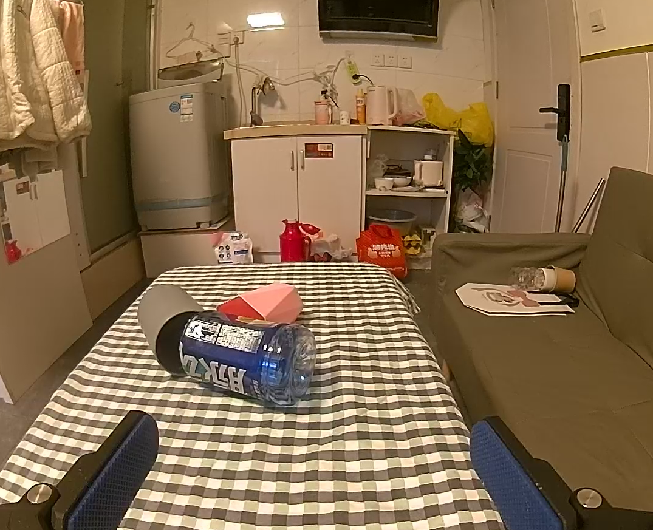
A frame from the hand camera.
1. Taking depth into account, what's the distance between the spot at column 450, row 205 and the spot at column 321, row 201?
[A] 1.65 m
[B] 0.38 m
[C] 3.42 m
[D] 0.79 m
D
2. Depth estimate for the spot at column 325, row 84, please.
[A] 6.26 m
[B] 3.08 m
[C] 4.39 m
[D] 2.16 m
D
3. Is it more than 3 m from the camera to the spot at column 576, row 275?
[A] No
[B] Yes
A
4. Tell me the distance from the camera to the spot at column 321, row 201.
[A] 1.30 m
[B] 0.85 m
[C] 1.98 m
C
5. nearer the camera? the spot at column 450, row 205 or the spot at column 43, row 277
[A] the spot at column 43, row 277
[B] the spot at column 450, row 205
A
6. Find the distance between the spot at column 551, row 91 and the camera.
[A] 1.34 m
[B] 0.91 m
A
